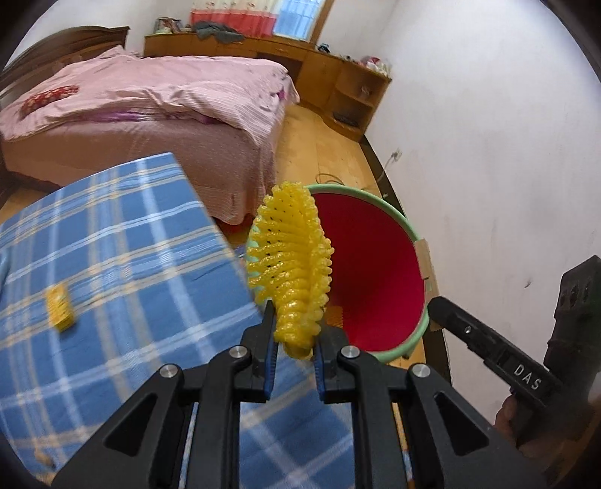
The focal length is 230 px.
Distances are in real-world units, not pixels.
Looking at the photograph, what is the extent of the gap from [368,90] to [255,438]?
2.714 meters

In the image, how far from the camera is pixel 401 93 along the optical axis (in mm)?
1457

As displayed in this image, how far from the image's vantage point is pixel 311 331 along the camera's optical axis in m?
0.087

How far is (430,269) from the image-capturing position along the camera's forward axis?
0.916ft

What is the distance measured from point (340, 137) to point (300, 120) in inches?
17.93

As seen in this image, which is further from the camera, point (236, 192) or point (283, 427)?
point (236, 192)

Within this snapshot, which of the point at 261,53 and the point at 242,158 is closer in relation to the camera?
the point at 242,158

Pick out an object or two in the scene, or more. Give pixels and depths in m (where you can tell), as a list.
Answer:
- small yellow packet (60, 309)
- pink quilt (150, 98): 0.553 m
- blue plaid table cover (113, 263): 0.183 m
- yellow foam net sleeve (291, 260)
- white wall (488, 151)

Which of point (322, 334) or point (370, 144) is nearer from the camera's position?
point (322, 334)

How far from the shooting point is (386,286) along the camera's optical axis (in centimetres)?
35.5

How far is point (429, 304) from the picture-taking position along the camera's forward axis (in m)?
0.150

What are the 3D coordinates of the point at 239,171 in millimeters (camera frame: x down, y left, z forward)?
(-250, 188, 705)

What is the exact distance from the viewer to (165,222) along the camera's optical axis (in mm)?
237

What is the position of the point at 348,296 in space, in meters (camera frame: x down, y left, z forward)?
(0.096, -0.103, 0.450)

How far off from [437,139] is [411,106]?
0.494 meters

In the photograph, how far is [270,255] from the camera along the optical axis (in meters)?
0.104

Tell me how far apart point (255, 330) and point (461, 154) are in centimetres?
124.0

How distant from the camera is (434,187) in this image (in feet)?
3.487
